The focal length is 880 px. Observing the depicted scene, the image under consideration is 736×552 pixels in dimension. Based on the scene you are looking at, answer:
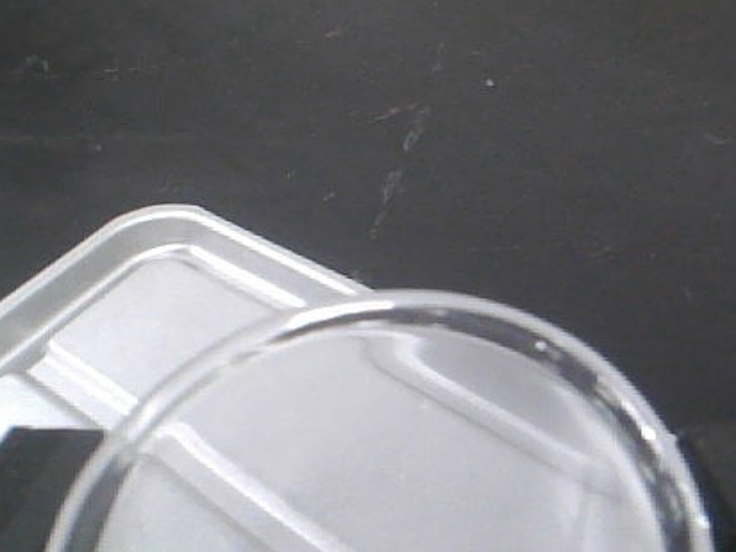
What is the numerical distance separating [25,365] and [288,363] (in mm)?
66

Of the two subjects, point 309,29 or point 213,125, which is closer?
point 213,125

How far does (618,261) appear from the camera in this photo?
20.5cm

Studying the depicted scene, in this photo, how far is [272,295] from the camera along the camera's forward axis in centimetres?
19.8

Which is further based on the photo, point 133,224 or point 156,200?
point 156,200

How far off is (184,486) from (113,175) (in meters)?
0.108

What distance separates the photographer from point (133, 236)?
21.3 centimetres

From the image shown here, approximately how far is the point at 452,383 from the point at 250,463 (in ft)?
0.153

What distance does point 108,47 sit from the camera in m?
0.309

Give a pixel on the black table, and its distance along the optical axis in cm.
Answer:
(358, 34), 29.8 cm

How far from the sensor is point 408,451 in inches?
7.37

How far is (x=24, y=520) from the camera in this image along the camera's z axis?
0.287 ft

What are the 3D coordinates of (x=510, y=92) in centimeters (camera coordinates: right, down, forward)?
(4.3, -5.6, 26.3)

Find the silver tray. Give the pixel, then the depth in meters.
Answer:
(58,347), 0.192 meters

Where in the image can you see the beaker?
(377,515)

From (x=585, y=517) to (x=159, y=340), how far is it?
0.094 meters

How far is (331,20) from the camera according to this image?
30.7 centimetres

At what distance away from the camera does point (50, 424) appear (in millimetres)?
185

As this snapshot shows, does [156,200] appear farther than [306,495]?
Yes

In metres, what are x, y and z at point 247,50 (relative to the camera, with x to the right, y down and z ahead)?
(-0.041, -0.076, 0.297)
